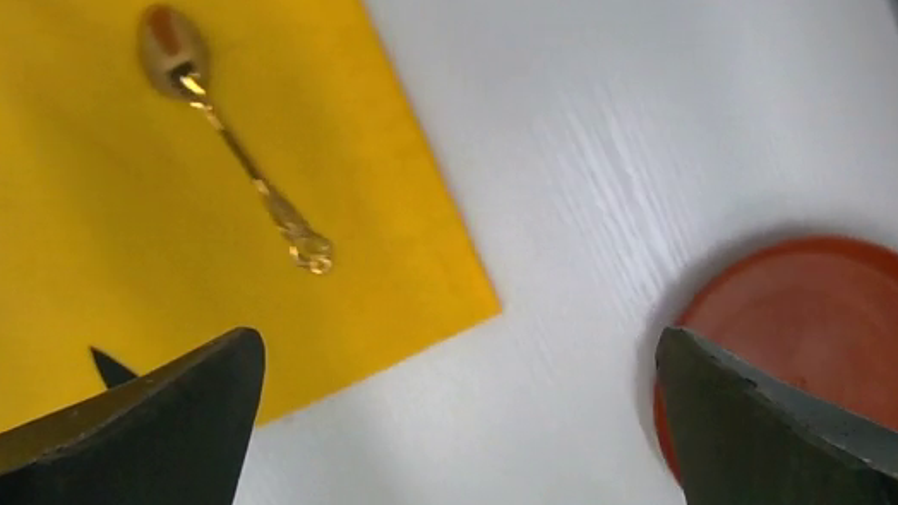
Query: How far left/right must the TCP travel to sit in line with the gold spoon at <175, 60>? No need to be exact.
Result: 6in left
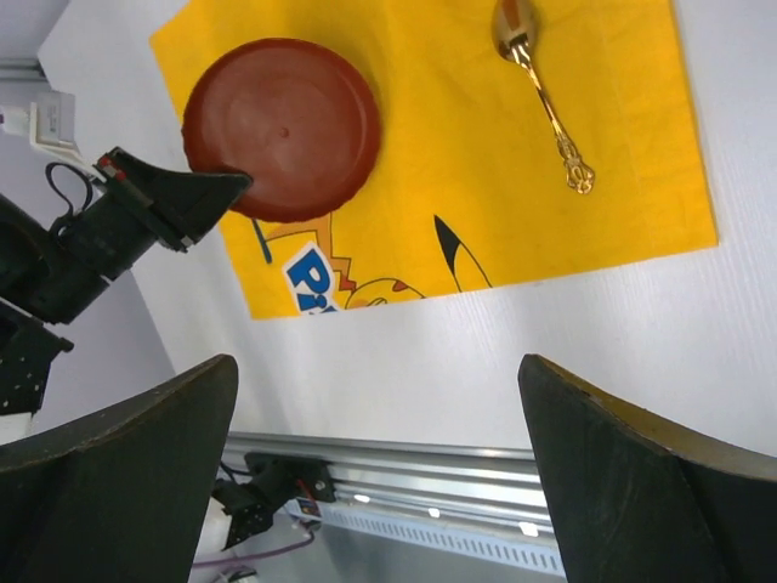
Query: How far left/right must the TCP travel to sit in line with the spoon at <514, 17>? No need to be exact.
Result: 4in right
